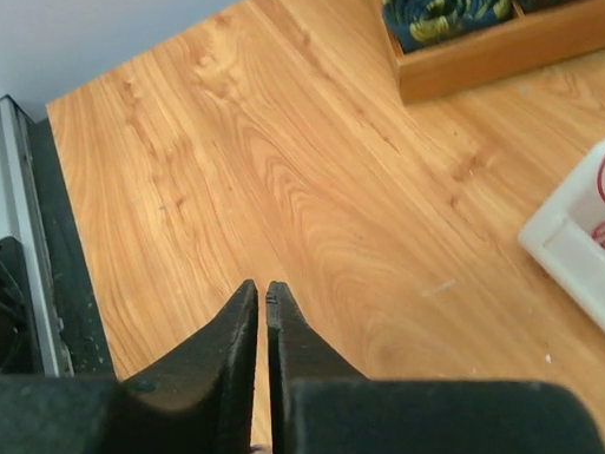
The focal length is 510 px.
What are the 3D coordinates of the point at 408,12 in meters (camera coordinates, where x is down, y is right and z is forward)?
(-0.165, 0.082, 0.392)

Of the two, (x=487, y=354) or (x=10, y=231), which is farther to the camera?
(x=10, y=231)

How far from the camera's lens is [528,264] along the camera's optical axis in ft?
1.028

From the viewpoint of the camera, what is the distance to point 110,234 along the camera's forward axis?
40.5 centimetres

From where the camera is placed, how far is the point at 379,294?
0.325 metres

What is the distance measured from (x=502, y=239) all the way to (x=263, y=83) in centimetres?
25.2

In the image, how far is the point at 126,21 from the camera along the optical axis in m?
0.547

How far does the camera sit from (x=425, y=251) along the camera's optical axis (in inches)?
13.17

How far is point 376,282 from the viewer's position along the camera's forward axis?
33.0 cm

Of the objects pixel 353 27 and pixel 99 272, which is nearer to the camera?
pixel 99 272

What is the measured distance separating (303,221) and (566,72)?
8.98 inches

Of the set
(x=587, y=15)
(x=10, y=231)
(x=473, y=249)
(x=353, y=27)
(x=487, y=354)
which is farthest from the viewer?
(x=353, y=27)

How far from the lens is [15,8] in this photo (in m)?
0.490

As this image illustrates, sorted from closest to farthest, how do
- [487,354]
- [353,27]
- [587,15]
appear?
1. [487,354]
2. [587,15]
3. [353,27]

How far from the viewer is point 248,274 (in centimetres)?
35.5

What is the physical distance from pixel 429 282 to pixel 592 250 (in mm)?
94

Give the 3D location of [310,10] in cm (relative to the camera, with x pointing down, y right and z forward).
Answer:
(-21.5, 0.8, 50.1)

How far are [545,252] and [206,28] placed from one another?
40.4cm

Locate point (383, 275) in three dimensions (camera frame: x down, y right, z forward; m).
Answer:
(0.031, 0.053, 0.332)

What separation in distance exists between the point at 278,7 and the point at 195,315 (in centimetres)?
33.4

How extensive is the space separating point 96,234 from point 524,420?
41.8cm

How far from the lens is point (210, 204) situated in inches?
15.67
